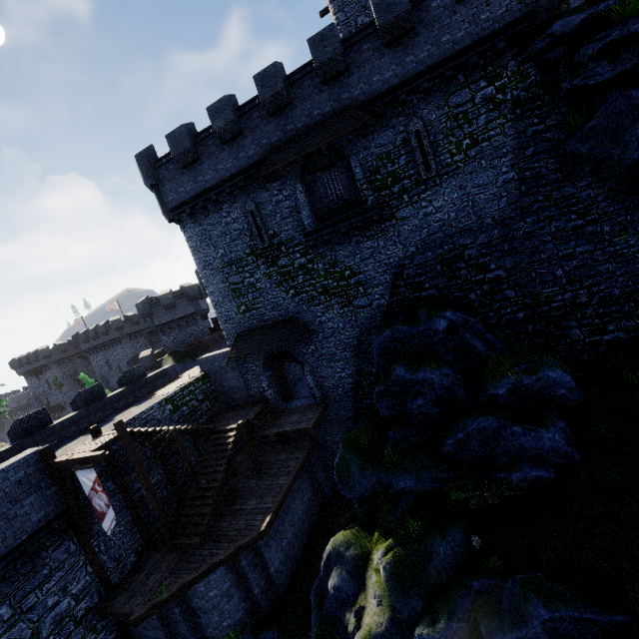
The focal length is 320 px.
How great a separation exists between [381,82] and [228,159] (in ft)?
28.2

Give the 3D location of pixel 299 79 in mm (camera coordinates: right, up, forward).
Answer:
(-979, 11491, 15289)

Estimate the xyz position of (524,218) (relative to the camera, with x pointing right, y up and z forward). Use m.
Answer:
(9.02, 4.46, 14.05)

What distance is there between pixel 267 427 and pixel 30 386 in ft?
226

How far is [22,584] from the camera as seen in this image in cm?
1133

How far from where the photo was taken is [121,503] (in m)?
14.9

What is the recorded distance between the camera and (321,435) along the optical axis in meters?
20.3

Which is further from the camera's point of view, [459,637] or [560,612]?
[459,637]

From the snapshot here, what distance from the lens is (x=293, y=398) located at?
21.8 metres

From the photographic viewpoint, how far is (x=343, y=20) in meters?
19.2

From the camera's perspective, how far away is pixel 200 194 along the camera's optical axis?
18484 mm

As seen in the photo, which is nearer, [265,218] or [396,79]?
[396,79]

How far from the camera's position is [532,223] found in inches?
546

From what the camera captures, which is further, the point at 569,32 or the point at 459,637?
the point at 569,32

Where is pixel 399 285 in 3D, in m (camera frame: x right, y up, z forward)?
(4.14, 1.77, 16.44)

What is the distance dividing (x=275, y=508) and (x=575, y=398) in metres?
13.4

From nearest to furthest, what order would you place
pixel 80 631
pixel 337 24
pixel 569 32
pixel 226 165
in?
pixel 569 32 < pixel 80 631 < pixel 226 165 < pixel 337 24

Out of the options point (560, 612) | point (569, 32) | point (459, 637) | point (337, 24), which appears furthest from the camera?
point (337, 24)

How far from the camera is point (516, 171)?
13.8 m

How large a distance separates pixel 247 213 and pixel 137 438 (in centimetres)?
1333

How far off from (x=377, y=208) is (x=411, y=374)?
8.11 metres

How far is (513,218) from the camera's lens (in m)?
14.3

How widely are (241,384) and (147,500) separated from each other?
787 cm
